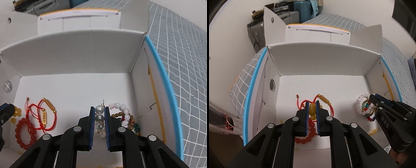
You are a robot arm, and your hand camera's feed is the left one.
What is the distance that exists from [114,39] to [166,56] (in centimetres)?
25.8

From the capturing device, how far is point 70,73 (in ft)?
0.778

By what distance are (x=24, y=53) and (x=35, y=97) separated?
0.109 metres

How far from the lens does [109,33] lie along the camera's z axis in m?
0.149

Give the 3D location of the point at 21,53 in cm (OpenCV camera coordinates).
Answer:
(-17.9, -6.8, 15.5)

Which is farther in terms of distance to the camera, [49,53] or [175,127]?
[49,53]

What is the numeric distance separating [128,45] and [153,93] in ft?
0.315

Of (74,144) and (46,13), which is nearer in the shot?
(74,144)

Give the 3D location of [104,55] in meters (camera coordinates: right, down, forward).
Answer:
(0.002, -0.057, 0.191)

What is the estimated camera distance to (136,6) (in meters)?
0.168

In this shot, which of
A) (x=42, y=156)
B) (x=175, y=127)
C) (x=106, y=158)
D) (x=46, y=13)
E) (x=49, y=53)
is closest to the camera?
(x=42, y=156)

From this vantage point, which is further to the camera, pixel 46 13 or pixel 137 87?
pixel 46 13

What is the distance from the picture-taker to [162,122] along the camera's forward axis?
0.339 ft

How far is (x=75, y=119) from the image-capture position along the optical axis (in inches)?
7.27

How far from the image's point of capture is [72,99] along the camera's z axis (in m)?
0.206

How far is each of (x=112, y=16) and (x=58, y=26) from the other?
0.694 ft

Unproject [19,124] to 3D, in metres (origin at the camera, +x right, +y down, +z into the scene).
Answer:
(-0.197, 0.095, 0.155)

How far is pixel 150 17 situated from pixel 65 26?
57.2cm

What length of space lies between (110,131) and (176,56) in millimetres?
401

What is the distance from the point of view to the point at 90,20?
31.8 cm

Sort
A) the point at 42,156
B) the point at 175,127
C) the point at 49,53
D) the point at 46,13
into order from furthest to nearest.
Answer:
the point at 46,13 > the point at 49,53 > the point at 175,127 > the point at 42,156

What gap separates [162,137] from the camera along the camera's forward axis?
0.098 metres

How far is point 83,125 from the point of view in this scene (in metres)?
0.083
